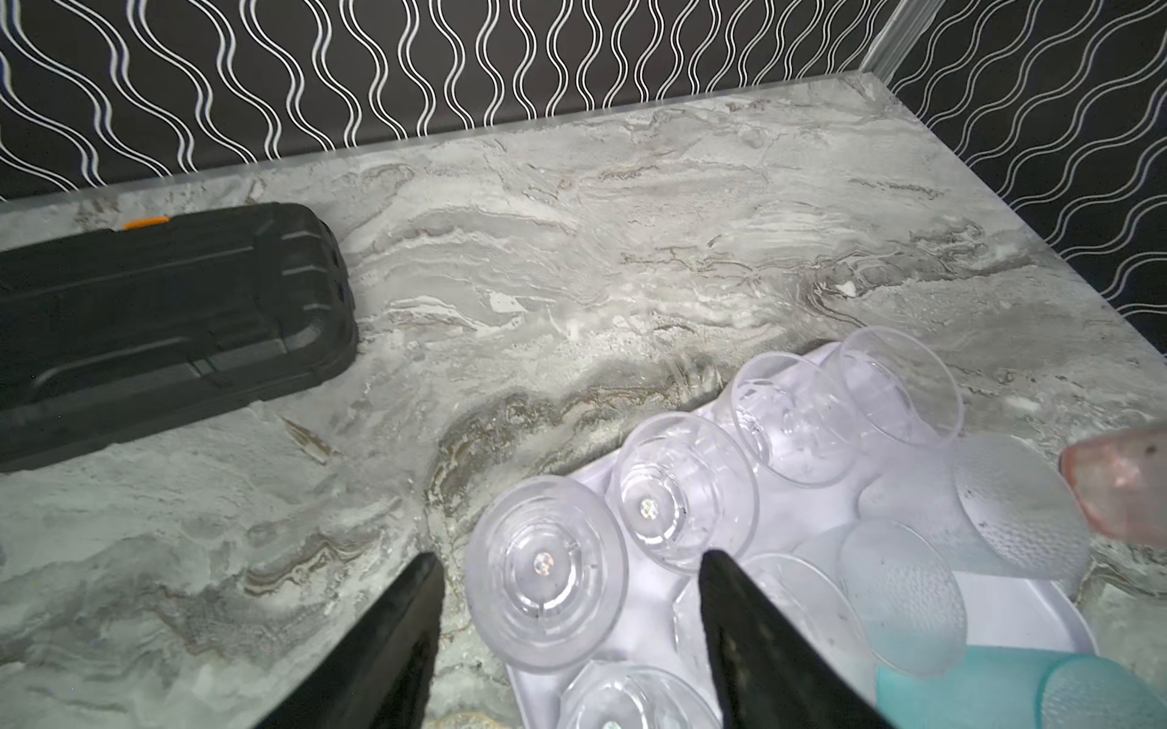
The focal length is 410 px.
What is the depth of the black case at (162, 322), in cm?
28.9
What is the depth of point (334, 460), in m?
0.307
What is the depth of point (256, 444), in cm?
30.6
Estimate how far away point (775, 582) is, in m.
0.266
